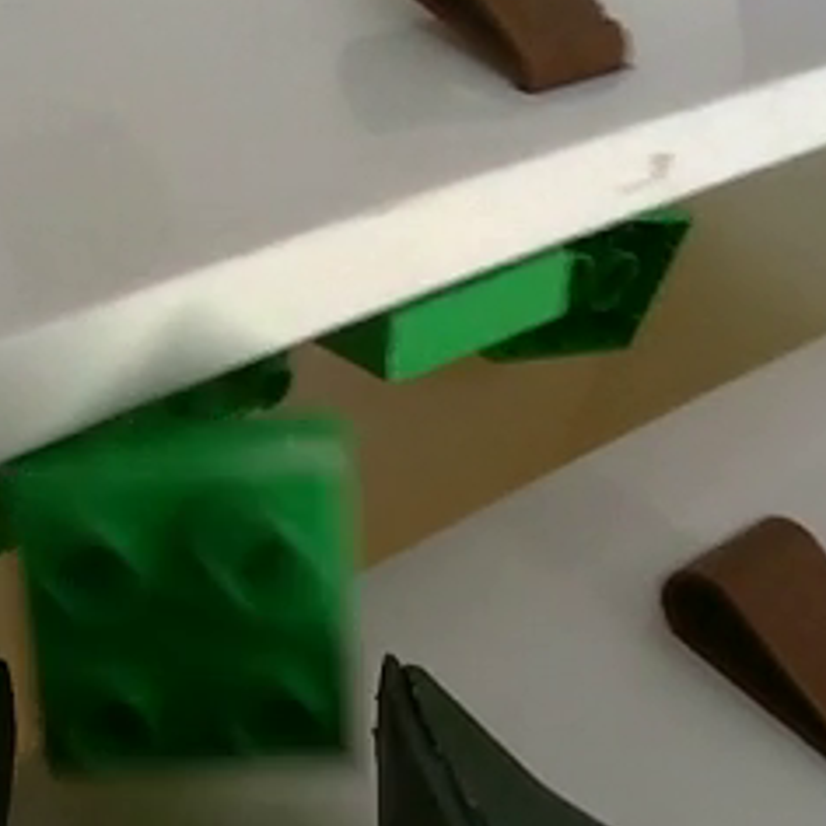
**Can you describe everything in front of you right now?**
I see white panels that look like drawer fronts, each with a brown looped tab that resembles a handle. Several green toy bricks are visible, some partly hidden behind the edge of the upper panel and a blurry one close to my camera. A dark, pointed gripper finger shows at the bottom of the view.

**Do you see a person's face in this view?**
No, there is no face.

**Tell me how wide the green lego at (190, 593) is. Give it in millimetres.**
33

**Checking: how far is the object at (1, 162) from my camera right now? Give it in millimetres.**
145

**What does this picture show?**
It shows green toy bricks by the edge of a white, drawer-like panel, with brown looped tabs on the white surfaces and a dark gripper finger at the bottom.

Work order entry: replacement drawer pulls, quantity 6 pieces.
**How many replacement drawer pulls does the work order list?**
6 pieces

